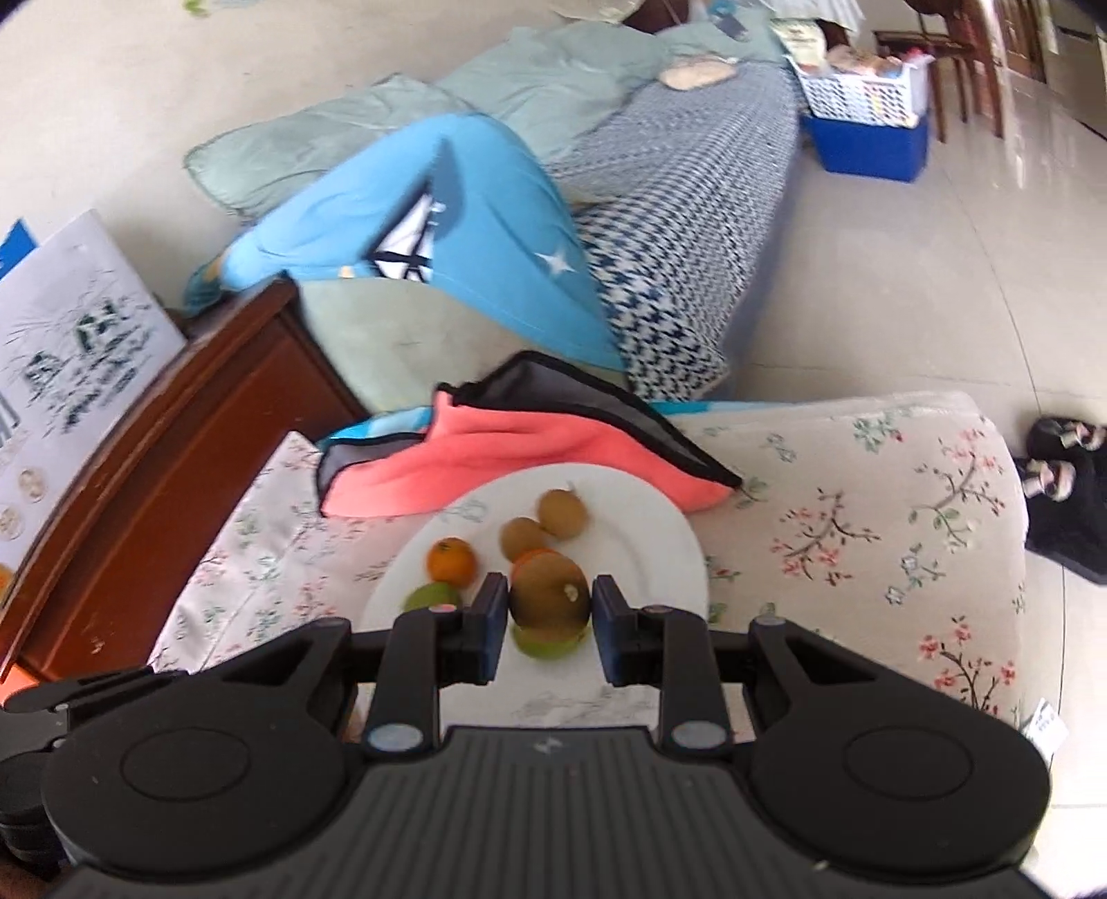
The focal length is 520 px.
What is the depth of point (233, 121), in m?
0.650
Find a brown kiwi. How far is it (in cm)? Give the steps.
Location: (562, 516)
Edge pixels: (545, 492), (578, 535)
Span in pixels = √((578 − 545)² + (535 − 492)²) = 54 px
Real span ≈ 3.0 cm
Distance = focal length × real span / span in pixels = 520 × 3.0 / 54 = 28.9 cm
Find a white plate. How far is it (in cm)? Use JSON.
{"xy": [640, 541], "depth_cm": 26.6}
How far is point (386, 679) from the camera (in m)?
0.069
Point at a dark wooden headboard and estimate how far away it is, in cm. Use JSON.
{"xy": [129, 529], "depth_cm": 34.5}
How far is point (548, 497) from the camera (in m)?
0.290
